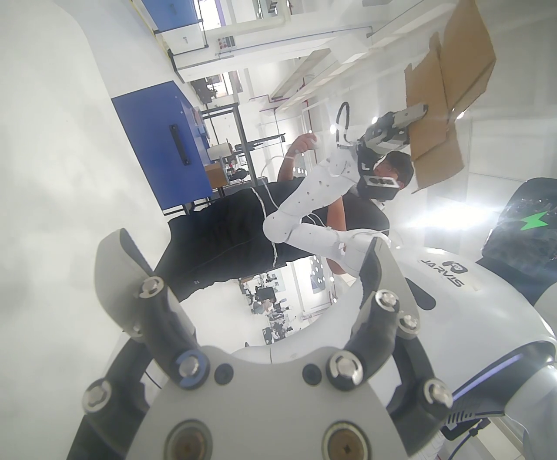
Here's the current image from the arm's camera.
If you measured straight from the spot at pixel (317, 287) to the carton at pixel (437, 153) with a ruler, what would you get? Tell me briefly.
6.9 m or so.
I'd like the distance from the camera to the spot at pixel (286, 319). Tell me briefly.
The spot at pixel (286, 319) sits about 6.6 m away.
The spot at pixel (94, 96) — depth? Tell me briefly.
0.4 m.
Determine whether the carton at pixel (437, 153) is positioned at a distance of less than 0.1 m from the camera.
Nope
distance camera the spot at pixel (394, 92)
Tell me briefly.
It's 4.5 m away.
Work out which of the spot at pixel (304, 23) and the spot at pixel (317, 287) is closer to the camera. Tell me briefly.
The nearer one is the spot at pixel (304, 23).
